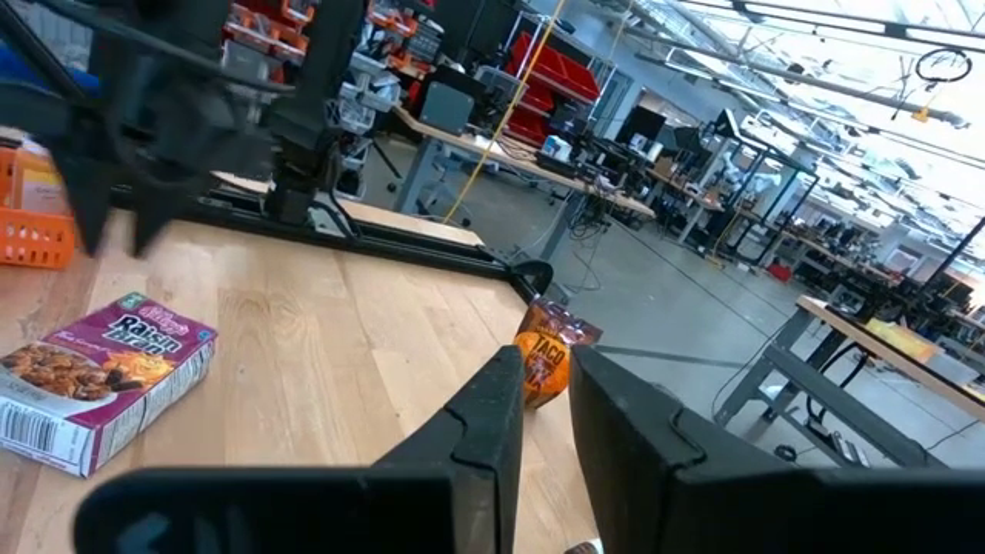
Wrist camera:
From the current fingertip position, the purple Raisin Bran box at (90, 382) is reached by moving 25 cm left, 10 cm down and 15 cm forward.
